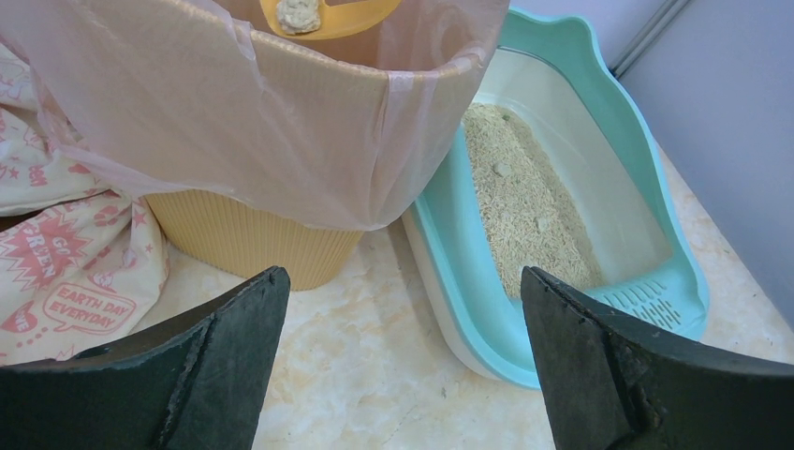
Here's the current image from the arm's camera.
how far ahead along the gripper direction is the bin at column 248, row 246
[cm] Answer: 12.4cm
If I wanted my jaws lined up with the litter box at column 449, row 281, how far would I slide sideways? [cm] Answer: Right by 4.1cm
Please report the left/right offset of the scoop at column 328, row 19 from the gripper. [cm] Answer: Left by 4.8cm
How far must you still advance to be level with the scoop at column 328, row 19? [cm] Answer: 17.9cm
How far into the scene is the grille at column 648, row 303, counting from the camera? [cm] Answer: 41.3cm
